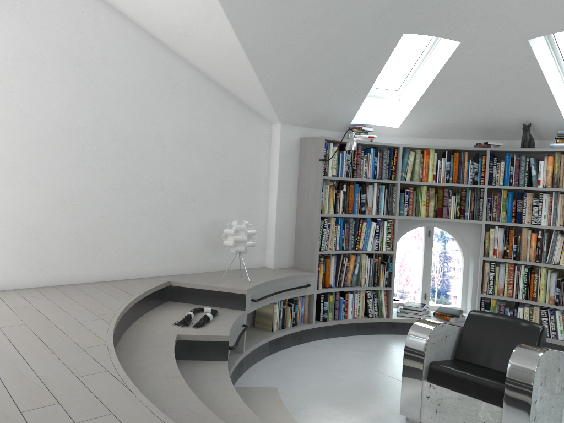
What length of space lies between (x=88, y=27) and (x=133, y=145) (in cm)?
97

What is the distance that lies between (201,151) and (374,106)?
2031 mm

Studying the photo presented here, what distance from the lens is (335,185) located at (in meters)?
5.03

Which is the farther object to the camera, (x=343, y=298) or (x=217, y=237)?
(x=343, y=298)

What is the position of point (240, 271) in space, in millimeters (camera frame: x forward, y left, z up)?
(4444, 374, -682)

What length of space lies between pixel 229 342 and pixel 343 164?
232 cm

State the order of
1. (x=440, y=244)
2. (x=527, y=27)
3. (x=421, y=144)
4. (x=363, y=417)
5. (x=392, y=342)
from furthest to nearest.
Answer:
(x=440, y=244), (x=421, y=144), (x=392, y=342), (x=527, y=27), (x=363, y=417)

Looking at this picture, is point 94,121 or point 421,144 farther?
point 421,144

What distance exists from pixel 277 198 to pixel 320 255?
743 mm

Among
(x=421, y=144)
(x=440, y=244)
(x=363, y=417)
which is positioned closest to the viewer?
(x=363, y=417)

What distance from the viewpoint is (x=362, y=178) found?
16.8ft

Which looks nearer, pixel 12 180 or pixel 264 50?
pixel 12 180

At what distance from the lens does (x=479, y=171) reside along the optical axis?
5223 millimetres

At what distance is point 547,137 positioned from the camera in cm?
513

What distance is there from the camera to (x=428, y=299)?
8.33 metres

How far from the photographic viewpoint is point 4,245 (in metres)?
3.49

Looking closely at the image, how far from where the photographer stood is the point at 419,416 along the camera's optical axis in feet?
10.6

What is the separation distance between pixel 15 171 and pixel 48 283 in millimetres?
871

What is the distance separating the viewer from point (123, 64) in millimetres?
3977

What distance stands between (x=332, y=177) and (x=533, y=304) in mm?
2393

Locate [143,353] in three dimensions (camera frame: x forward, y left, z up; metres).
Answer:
(2.88, 0.82, -0.92)

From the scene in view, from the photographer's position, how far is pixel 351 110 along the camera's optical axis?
508 cm

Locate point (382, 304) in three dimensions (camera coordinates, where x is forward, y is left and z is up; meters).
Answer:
(5.29, -1.09, -1.17)
